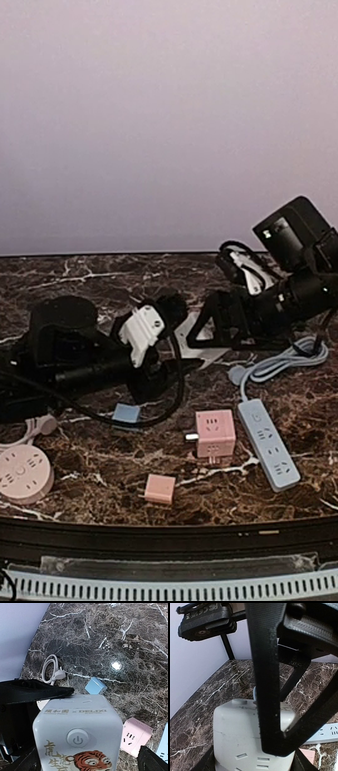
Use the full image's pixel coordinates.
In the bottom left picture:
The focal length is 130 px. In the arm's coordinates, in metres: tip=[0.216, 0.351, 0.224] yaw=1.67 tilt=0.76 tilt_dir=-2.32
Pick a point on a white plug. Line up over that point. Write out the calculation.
White plug: pixel (60, 675)
Where the gripper would land: (90, 754)
Error right in the image ≈ -0.233 m
Error up in the image ≈ 0.132 m
Image right, in the arm's axes = (cos(yaw), sin(yaw)) = (cos(1.67), sin(1.67)) = (-0.099, 0.995)
Image up, in the arm's axes = (-sin(yaw), cos(yaw)) = (-0.995, -0.099)
Move = error right · image right + error up · image up = -0.233 · (-0.099, 0.995) + 0.132 · (-0.995, -0.099) = (-0.108, -0.245) m
Target = tip + move = (0.216, 0.351) + (-0.108, -0.245) = (0.108, 0.106) m
Distance to move = √((-0.108)² + (-0.245)²) = 0.268 m
Already lined up (within 0.02 m)? 0.268 ≥ 0.02, so no
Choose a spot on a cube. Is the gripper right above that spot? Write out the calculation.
Cube: pixel (77, 738)
Where the gripper would land: (90, 754)
Error right in the image ≈ 0.008 m (as if seen from straight overhead; perspective puts the point's pixel left of the landing spot)
Error up in the image ≈ 0.022 m
Image right, in the arm's axes = (cos(yaw), sin(yaw)) = (cos(1.67), sin(1.67)) = (-0.099, 0.995)
Image up, in the arm's axes = (-sin(yaw), cos(yaw)) = (-0.995, -0.099)
Move = error right · image right + error up · image up = 0.008 · (-0.099, 0.995) + 0.022 · (-0.995, -0.099) = (-0.023, 0.006) m
Target = tip + move = (0.216, 0.351) + (-0.023, 0.006) = (0.193, 0.357) m
Distance to move = √((-0.023)² + 0.006²) = 0.024 m
Lined up (within 0.02 m)? 0.024 ≥ 0.02, so no
